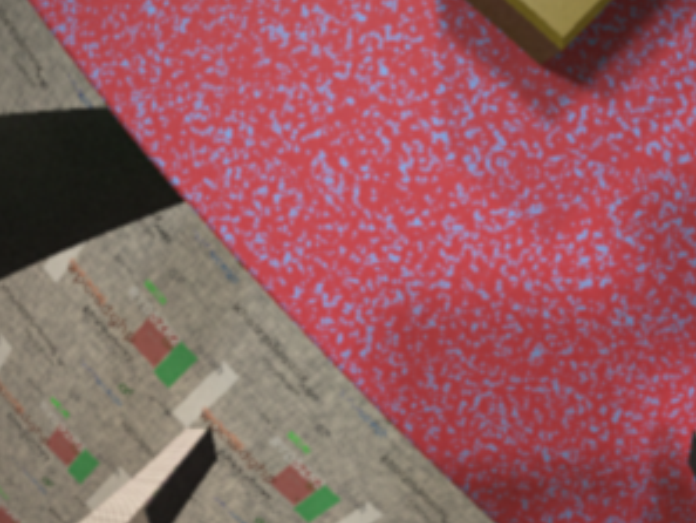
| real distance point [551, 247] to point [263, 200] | 0.07 m. |
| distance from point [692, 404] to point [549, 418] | 0.04 m. |
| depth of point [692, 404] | 0.14 m. |
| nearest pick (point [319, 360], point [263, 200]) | Point [263, 200]. |
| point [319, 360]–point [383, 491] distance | 0.28 m. |
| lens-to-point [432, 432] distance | 0.15 m. |
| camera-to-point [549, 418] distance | 0.15 m. |
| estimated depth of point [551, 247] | 0.14 m. |
